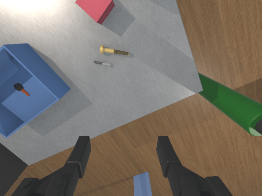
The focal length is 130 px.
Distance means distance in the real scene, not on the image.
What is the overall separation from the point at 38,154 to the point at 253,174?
254.0 cm

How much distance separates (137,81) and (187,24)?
3.082 feet

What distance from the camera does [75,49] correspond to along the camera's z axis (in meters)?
0.293

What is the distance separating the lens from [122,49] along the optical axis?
0.968ft

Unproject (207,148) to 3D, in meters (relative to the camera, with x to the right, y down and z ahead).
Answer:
(0.908, 0.603, 1.560)

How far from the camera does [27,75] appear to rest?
31.4 cm

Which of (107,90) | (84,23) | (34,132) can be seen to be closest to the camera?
(84,23)

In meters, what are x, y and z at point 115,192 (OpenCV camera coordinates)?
(-0.228, 1.408, 1.919)

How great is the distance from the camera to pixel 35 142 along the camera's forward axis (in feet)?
1.351

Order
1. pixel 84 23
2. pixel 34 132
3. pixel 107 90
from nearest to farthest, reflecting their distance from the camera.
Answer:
1. pixel 84 23
2. pixel 107 90
3. pixel 34 132

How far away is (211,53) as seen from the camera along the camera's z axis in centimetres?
108.4

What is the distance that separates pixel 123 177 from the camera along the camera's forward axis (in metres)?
1.769

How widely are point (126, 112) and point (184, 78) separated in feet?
0.586

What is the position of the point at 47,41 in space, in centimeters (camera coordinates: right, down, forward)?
(-18.8, -13.0, 28.4)

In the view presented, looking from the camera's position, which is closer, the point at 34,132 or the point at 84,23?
the point at 84,23

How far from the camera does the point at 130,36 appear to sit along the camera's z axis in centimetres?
28.4

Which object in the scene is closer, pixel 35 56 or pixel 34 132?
pixel 35 56

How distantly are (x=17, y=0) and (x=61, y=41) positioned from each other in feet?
0.350

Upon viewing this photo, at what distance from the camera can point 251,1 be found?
3.062 ft

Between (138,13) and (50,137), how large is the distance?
431mm

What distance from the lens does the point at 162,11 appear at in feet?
0.868

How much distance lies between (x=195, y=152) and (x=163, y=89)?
1.576 metres
